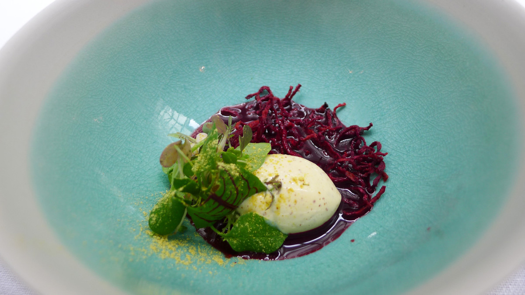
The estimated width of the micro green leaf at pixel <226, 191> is 28mm.
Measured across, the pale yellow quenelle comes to 39mm.
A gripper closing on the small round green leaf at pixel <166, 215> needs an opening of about 19mm.
